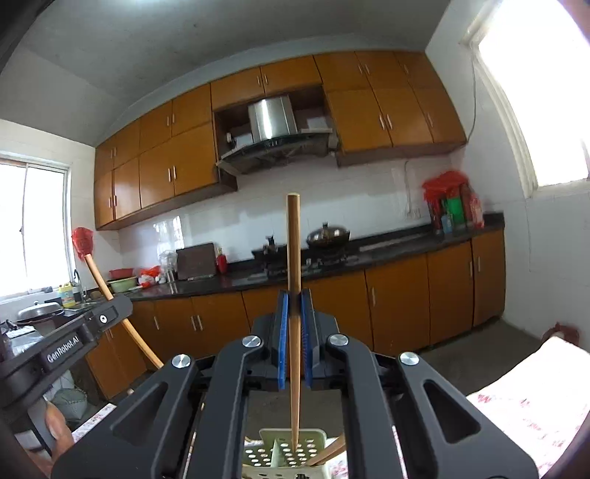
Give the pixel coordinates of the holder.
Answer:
(287, 443)

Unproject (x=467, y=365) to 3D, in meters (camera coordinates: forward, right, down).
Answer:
(0.932, 1.062, 0.778)

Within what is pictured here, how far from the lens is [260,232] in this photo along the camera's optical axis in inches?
75.35

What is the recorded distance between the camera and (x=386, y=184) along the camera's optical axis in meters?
1.794

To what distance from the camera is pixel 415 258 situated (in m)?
1.234

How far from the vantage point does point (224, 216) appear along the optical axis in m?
1.950

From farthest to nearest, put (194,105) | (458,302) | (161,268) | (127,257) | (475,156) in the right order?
1. (127,257)
2. (161,268)
3. (194,105)
4. (475,156)
5. (458,302)

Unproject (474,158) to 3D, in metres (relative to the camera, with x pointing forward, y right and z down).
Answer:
(1.342, 1.466, -0.657)

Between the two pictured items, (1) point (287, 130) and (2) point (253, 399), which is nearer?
(2) point (253, 399)

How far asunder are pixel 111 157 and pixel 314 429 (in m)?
2.655

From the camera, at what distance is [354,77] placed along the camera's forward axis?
1.427 metres

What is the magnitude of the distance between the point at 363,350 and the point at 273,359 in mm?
32

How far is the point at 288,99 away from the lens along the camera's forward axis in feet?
5.120

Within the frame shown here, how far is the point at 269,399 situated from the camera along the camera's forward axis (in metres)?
1.201

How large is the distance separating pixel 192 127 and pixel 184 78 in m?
0.712

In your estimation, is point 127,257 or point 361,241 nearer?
point 361,241

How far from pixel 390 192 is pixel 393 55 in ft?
4.303

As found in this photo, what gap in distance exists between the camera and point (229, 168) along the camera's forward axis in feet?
5.392
